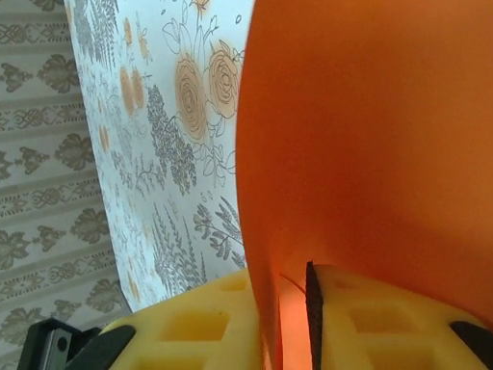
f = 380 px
Query: what correction lines the end effector up with the orange sheet at 414,155? horizontal and vertical
Use centimetres.
Result: Move the gripper 2.4 cm right and 3.8 cm up.
